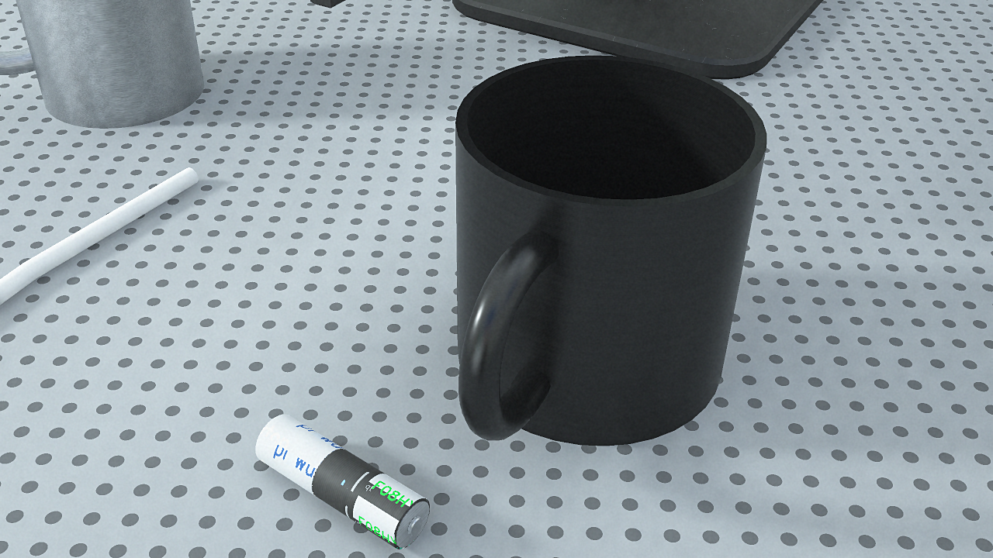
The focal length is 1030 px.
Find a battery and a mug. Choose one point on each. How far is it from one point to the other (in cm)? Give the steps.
Battery: at (343, 480), depth ≈ 26.5 cm
Mug: at (603, 263), depth ≈ 25.5 cm
Difference in the image plane ≈ 8.6 cm
Depth difference = 26.5 - 25.5 = 1.0 cm
Straight-line distance = sqrt(difference in the image plane^2 + depth difference^2) = sqrt(8.6^2 + 1.0^2) = 8.7 cm
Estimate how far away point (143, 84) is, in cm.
42.9
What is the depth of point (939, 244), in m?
0.38
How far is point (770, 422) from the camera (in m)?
0.30
